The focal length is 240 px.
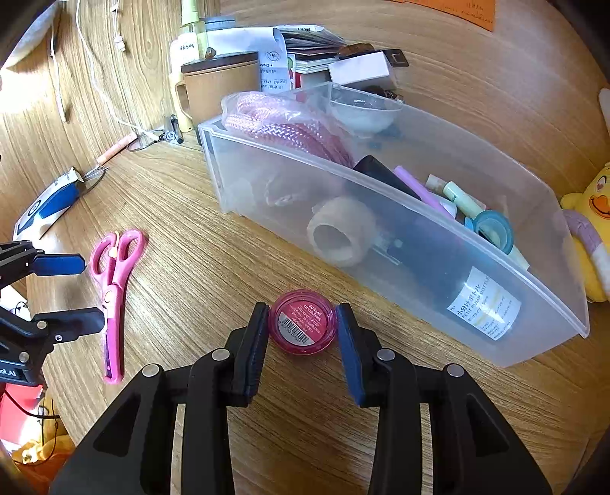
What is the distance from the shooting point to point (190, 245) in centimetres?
16.5

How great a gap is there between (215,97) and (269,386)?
256 millimetres

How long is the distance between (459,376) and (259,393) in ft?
0.307

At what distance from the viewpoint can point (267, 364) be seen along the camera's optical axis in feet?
0.378

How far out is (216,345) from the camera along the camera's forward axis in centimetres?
12.0

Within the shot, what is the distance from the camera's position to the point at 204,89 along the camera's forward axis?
0.608 feet

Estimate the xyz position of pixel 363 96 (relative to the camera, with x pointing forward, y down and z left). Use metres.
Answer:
(0.192, -0.157, -0.063)

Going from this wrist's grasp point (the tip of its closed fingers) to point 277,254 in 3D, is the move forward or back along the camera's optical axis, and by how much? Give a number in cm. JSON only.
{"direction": "forward", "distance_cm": 3.1}

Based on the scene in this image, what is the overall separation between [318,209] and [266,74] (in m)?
0.234

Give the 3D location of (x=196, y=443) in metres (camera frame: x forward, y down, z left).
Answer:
(0.040, 0.047, 0.026)

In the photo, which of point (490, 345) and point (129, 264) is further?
point (129, 264)

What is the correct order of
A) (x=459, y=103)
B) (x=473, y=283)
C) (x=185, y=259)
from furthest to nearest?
(x=459, y=103) > (x=185, y=259) > (x=473, y=283)

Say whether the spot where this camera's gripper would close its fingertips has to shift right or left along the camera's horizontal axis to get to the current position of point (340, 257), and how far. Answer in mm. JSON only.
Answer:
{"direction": "right", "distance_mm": 22}

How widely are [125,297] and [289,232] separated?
0.424 ft

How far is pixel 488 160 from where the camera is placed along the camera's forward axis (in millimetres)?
152

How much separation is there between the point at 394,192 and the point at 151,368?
0.113 m

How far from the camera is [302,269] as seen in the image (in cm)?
15.3

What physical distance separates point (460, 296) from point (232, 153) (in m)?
0.146

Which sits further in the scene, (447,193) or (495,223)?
(447,193)

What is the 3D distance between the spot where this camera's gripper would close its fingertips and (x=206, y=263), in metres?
0.077

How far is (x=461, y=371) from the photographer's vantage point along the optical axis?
6.2 cm

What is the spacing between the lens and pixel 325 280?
0.148 m

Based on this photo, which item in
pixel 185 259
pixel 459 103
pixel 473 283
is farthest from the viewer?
pixel 459 103

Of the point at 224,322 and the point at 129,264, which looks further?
the point at 129,264

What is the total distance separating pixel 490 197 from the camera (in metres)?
0.174

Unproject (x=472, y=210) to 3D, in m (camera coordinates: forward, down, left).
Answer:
(0.160, -0.037, -0.147)

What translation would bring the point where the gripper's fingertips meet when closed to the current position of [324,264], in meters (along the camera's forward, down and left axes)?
(0.027, -0.029, -0.015)
